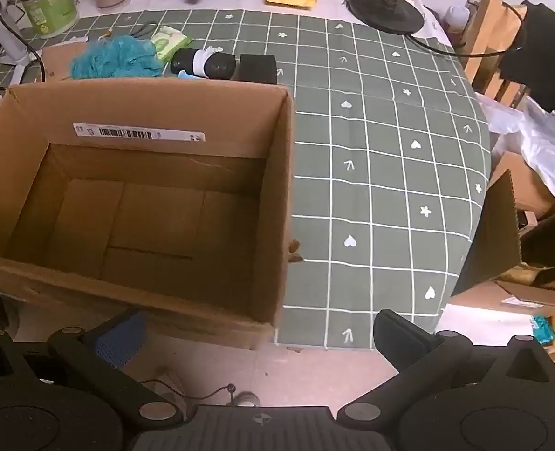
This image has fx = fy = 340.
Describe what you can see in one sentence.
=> An open, empty-looking cardboard box sits on a table with a green-grey gridded cloth, with a crumpled teal item and other small objects behind it and gripper fingers in the foreground.
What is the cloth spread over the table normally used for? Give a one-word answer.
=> Covering
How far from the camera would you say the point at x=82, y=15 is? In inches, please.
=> From where the picture was taken, the point at x=82, y=15 is about 21.0 in away.
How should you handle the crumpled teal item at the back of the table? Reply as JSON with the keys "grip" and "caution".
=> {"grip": "pinch a raised fold from above and close gently", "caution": "it looks soft and light, so lift slowly and avoid snagging nearby items"}
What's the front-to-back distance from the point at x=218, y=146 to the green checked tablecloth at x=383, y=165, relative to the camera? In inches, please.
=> Seen from the camera, the green checked tablecloth at x=383, y=165 lies further off than the point at x=218, y=146 by about 4.8 in.
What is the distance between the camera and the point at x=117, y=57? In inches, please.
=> From where the picture was taken, the point at x=117, y=57 is about 13.8 in away.
